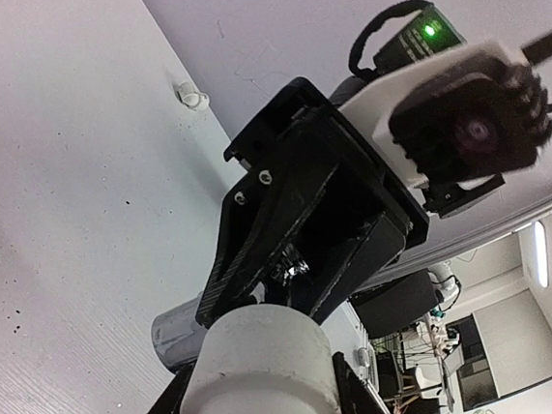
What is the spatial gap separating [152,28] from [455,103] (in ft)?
2.363

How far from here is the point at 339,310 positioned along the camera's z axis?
896 millimetres

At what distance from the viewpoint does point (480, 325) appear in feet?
15.098

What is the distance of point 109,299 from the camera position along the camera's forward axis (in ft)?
1.037

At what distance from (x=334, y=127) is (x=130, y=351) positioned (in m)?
0.314

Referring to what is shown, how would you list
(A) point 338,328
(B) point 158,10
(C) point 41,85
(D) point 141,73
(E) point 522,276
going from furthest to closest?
(E) point 522,276 > (A) point 338,328 > (B) point 158,10 > (D) point 141,73 > (C) point 41,85

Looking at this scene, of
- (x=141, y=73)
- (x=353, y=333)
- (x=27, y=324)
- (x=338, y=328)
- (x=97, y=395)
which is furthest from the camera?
(x=353, y=333)

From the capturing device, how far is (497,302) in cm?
460.3

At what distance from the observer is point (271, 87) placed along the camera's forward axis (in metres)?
0.708

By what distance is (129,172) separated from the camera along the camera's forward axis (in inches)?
16.47

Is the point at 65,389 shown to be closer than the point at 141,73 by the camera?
Yes

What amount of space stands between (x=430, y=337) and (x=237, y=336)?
9.827 ft

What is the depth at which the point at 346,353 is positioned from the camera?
2.718 feet

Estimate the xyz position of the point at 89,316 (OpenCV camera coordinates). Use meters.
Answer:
(-0.188, 0.111, 0.284)

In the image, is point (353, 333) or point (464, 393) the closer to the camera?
point (353, 333)

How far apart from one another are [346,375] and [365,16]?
70.6cm

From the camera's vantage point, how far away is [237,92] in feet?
2.373

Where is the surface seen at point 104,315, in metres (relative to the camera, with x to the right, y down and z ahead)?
(-0.179, 0.115, 0.301)

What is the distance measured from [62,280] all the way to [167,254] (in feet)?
0.546

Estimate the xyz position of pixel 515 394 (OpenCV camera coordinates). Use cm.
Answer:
(338.5, 260.5, 325.0)

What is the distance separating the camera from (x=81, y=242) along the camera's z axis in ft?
1.021

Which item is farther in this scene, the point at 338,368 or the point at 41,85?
the point at 41,85

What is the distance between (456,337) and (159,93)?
3.003 m
